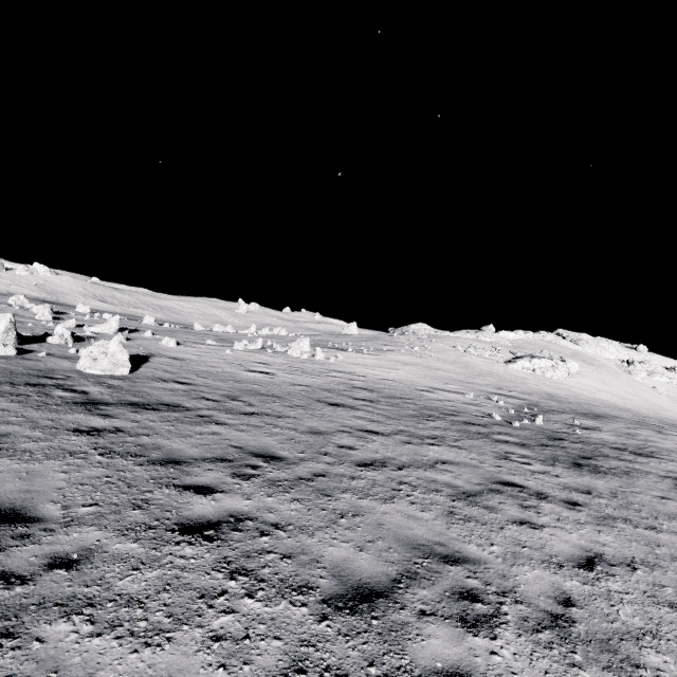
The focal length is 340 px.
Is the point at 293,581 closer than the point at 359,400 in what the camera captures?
Yes

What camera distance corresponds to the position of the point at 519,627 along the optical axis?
3.72 metres

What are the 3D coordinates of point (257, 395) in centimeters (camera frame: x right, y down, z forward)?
(-306, 214, 1280)

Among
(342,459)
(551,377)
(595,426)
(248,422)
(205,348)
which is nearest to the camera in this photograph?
(342,459)

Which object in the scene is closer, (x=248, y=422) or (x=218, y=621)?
(x=218, y=621)

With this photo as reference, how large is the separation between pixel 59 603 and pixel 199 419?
6002 mm

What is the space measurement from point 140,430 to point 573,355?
76.7 m

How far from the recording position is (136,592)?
3254 millimetres

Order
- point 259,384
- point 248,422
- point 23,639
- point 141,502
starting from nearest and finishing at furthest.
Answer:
1. point 23,639
2. point 141,502
3. point 248,422
4. point 259,384

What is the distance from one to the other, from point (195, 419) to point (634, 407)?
47.4 meters

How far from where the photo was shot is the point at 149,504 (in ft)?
15.5

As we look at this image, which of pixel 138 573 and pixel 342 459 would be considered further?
pixel 342 459

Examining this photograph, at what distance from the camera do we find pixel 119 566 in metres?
3.54

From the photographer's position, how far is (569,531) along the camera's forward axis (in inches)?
246

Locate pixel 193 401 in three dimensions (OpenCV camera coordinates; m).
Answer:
(-4.50, 1.95, 10.47)

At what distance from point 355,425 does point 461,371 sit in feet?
83.3

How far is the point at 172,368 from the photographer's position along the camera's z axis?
15.1 meters

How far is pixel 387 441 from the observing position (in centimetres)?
984

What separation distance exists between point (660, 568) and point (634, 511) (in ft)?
9.28

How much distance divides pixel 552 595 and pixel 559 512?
10.5 feet

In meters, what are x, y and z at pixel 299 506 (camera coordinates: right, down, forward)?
(-0.62, 2.69, 5.43)

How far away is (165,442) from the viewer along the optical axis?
22.9 feet

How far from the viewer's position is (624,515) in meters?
7.49
